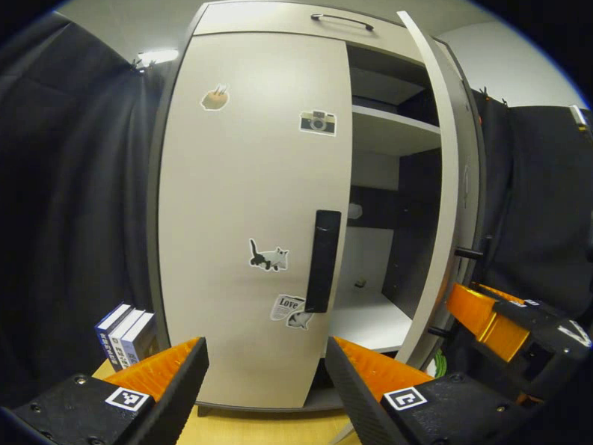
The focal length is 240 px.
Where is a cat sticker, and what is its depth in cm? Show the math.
Location: (269, 261)
Opposite edges: (251, 252), (287, 263)
Apparent size = √((287 − 251)² + (263 − 252)²) = 38 px
Actual size ≈ 5.0 cm
Distance = focal length × actual size ÷ apparent size = 240 × 5.0 ÷ 38 = 31.6 cm
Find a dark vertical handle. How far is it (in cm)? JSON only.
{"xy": [329, 216], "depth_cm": 26.6}
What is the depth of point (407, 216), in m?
0.542
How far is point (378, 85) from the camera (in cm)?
41.7
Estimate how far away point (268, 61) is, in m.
0.265
